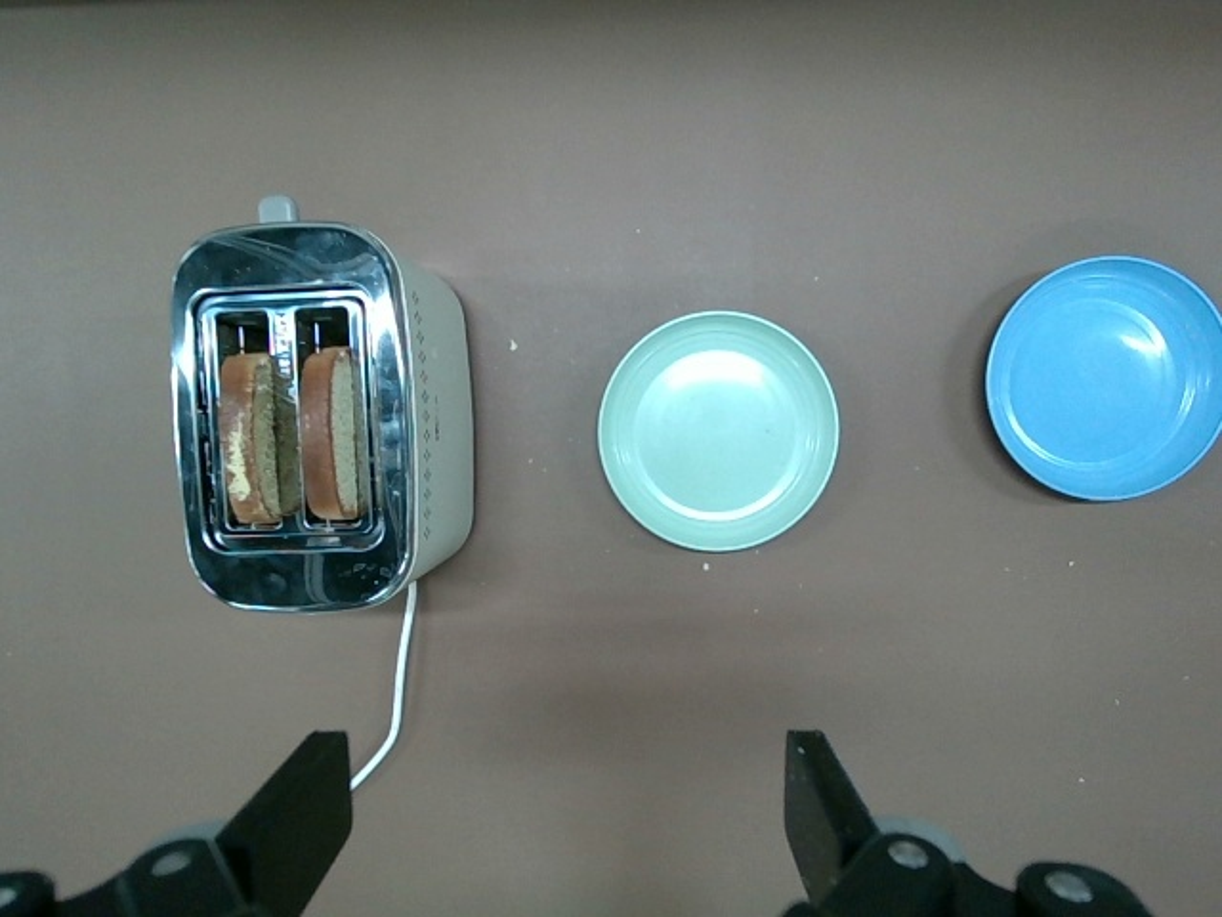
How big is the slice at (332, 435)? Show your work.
Real span ~ 10.2 cm
Edge pixels: (329, 348), (335, 520)
Apparent span = sqrt((335 - 329)**2 + (520 - 348)**2) = 172 px
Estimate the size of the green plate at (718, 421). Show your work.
Real span ~ 19.8 cm
Edge pixels: (717, 312), (717, 551)
Apparent span = 551 - 312 = 239 px
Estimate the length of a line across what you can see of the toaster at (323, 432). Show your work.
Real span ~ 24.6 cm
Edge pixels: (312, 222), (334, 611)
Apparent span = sqrt((334 - 312)**2 + (611 - 222)**2) = 390 px
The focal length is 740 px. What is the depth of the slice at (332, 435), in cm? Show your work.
Distance = focal length * real span / apparent span = 740 * 10.2 / 172 = 43.9 cm
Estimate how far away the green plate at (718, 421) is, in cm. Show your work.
Distance = focal length * real span / apparent span = 740 * 19.8 / 239 = 61.3 cm
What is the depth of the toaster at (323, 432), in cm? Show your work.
Distance = focal length * real span / apparent span = 740 * 24.6 / 390 = 46.7 cm
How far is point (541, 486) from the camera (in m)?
0.65
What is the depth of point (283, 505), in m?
0.46
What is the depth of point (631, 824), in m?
0.66
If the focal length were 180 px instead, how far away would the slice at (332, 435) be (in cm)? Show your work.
Distance = focal length * real span / apparent span = 180 * 10.2 / 172 = 10.7 cm
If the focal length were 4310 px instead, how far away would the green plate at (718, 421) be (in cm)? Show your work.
Distance = focal length * real span / apparent span = 4310 * 19.8 / 239 = 357.1 cm
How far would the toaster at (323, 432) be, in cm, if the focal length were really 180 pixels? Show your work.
Distance = focal length * real span / apparent span = 180 * 24.6 / 390 = 11.4 cm
